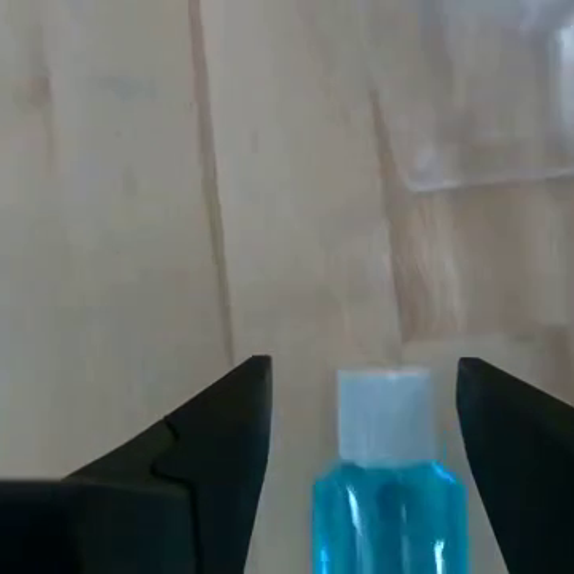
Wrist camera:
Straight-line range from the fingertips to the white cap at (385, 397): 0.7 centimetres.
